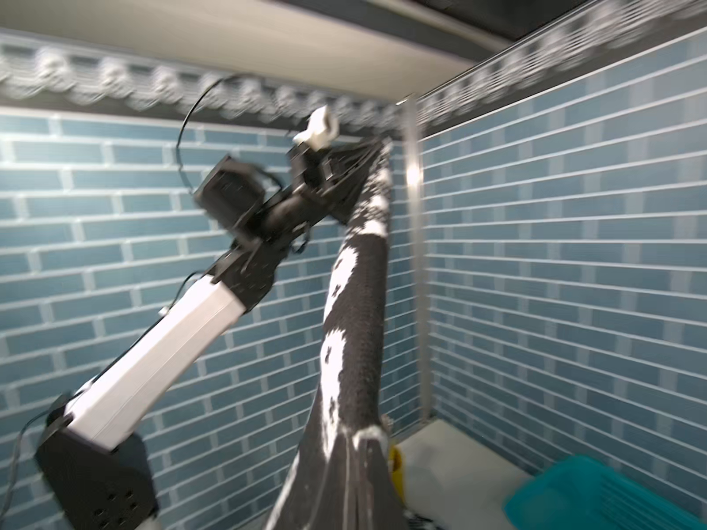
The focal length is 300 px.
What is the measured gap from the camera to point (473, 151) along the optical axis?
0.802 metres

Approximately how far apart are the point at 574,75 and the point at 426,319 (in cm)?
67.0

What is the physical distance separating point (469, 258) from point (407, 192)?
25.7cm

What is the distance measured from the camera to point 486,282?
82.5 cm

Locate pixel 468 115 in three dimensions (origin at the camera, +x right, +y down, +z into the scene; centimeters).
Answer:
(30.4, -36.9, 80.3)

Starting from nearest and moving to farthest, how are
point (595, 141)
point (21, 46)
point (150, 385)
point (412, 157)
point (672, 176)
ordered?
1. point (150, 385)
2. point (21, 46)
3. point (672, 176)
4. point (595, 141)
5. point (412, 157)

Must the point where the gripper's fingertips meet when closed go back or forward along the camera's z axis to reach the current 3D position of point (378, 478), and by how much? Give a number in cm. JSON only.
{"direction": "back", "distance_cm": 2.4}

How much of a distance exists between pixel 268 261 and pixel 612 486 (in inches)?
30.80

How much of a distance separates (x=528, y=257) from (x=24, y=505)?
1.103 metres

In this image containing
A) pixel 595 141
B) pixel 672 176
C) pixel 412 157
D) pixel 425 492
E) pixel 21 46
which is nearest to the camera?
pixel 21 46

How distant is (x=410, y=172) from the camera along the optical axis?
3.004 feet

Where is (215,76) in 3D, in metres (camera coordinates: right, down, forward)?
(-0.278, -0.353, 0.596)

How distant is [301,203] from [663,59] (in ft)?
2.080

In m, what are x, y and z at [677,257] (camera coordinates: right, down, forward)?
(0.550, -0.012, 0.519)

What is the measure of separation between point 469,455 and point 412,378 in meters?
0.242

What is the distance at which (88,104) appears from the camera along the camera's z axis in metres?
0.510

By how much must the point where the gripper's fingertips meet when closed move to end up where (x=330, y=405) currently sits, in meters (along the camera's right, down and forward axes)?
(-0.006, -0.009, 0.004)

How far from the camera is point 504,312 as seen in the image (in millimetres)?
795

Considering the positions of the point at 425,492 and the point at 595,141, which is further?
the point at 425,492

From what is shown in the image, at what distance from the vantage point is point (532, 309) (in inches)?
29.04

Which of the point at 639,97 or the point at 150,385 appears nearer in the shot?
the point at 150,385

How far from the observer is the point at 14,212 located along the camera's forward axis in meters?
0.477

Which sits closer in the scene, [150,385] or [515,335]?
[150,385]

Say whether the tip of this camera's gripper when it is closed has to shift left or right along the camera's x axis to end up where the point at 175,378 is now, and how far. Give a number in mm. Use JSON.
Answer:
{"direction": "left", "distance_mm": 198}

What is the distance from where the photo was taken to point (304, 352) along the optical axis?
75.7cm

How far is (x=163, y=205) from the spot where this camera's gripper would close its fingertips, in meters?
0.640

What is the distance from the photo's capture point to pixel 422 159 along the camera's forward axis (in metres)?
0.937
